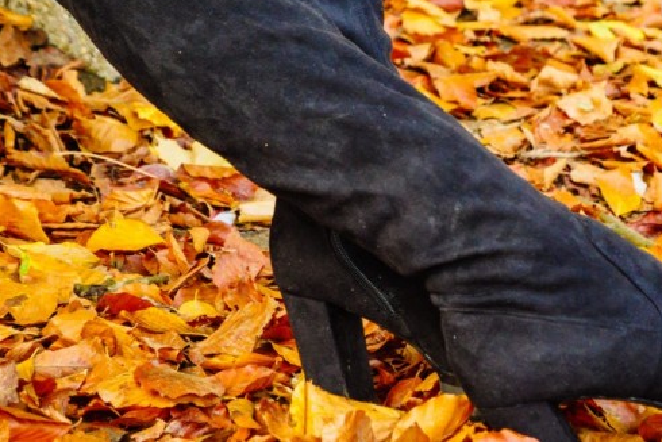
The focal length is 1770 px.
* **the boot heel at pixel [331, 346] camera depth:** 103.7 cm
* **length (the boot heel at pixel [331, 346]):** 8.2 cm
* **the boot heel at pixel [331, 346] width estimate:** 4.2 cm
